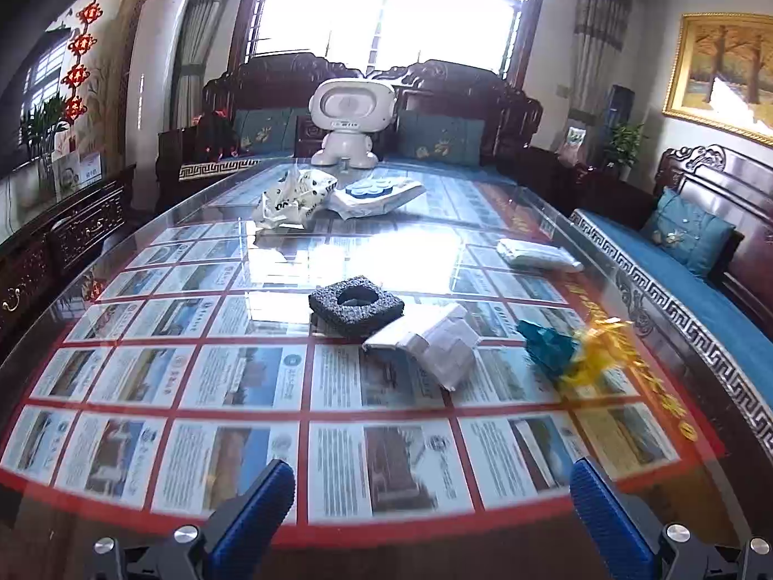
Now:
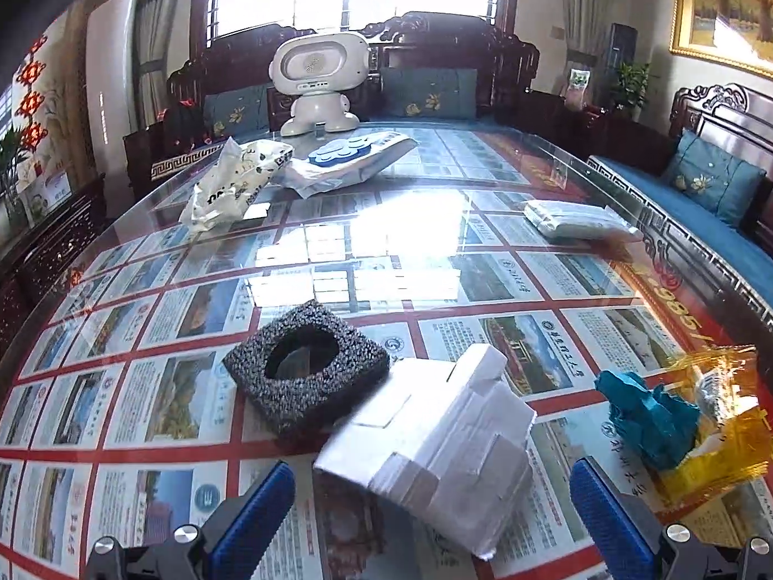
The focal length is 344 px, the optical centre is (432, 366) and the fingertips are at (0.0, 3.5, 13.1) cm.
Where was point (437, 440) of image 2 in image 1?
[430, 331]
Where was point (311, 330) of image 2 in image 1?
[362, 289]
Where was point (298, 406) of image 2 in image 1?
[358, 315]
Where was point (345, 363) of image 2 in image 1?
[382, 303]
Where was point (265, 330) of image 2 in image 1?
[335, 284]
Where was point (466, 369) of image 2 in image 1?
[446, 310]
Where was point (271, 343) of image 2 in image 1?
[339, 290]
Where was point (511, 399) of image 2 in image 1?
[467, 327]
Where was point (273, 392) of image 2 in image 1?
[343, 310]
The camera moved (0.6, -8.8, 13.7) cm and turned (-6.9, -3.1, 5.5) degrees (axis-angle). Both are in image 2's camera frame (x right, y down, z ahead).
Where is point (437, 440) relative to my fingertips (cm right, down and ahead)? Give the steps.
Match in image 1: (430, 331)
Lens distortion: small
With the camera's turn undone = (430, 331) rotated by (6.9, 3.1, -5.5) degrees = (443, 288)
Disparity in y = 288 - 440 = -152 px
Pixels from centre = 288 - 366 = -78 px
Depth = (focal length * move down - pixels from centre * move ahead) / disparity = (344 * (-8.8) - (-78) * 13.7) / (-152) = (-3027.2 - (-1068.6)) / (-152) = -1958.6 / (-152) = 12.9 cm
Right of the camera = (x - centre x) * depth / focal length = (437 - 432) * 12.9 / 344 = 0.2 cm
Down from the camera = (y - centre y) * depth / focal length = (440 - 366) * 12.9 / 344 = 2.8 cm
Offset = (right, down, depth) - fingertips = (0.2, 2.8, 12.9) - (0.0, 3.5, 13.1) = (0.2, -0.7, -0.2) cm
If I closed now, would that point be between the fingertips? yes
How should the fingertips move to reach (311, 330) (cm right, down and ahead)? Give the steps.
Match in image 1: (362, 289)
Lens distortion: small
With the camera's turn undone = (362, 289) rotated by (6.9, 3.1, -5.5) degrees = (370, 252)
Disparity in y = 252 - 330 = -78 px
Pixels from centre = 252 - 366 = -114 px
Depth = (focal length * move down - pixels from centre * move ahead) / disparity = (344 * (-8.8) - (-114) * 13.7) / (-78) = (-3027.2 - (-1561.8)) / (-78) = -1465.4 / (-78) = 18.8 cm
Right of the camera ≈ -6.9 cm
Down from the camera ≈ -2.0 cm
Offset = (right, down, depth) - fingertips = (-6.9, -2.0, 18.8) - (0.0, 3.5, 13.1) = (-6.9, -5.5, 5.7) cm
If I closed now, would that point be between the fingertips? no
